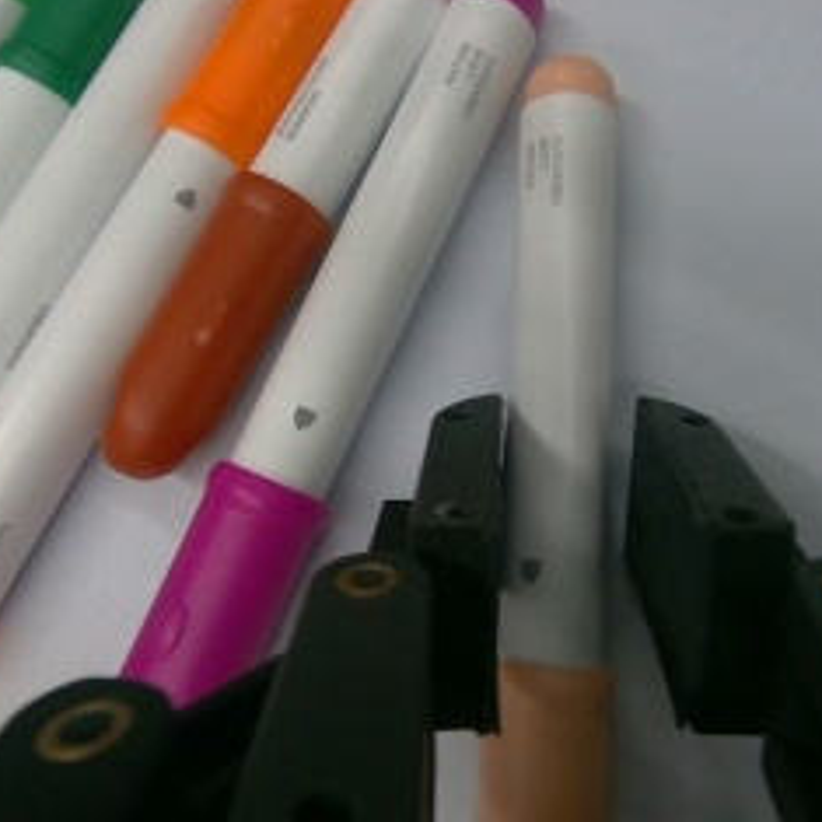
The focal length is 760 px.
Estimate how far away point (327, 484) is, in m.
0.11
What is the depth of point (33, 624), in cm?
11.9
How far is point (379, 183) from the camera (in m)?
0.12
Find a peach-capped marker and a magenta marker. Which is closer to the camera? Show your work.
Peach-capped marker: at (547, 760), depth ~ 8.4 cm
Magenta marker: at (208, 631), depth ~ 10.4 cm
Compare the depths: 8.4 < 10.4
Answer: peach-capped marker
